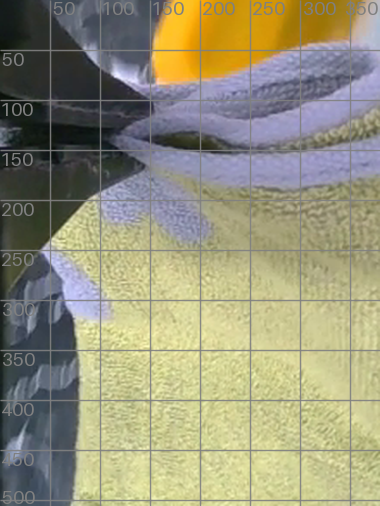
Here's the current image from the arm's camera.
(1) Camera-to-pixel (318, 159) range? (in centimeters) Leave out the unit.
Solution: 11.2
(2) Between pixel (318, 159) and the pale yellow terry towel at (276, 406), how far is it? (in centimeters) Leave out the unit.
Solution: 9.3
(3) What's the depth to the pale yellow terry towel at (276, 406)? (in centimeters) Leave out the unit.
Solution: 18.6
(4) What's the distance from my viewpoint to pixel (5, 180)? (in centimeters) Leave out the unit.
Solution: 7.2
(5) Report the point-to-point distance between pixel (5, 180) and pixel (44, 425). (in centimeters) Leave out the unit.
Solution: 22.3
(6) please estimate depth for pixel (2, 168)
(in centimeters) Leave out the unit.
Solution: 7.1
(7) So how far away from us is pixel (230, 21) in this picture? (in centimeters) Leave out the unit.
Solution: 20.2
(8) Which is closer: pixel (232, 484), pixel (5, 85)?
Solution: pixel (5, 85)
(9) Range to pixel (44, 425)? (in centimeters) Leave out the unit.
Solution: 27.9
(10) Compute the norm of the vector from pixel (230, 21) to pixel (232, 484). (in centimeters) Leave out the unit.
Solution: 13.8
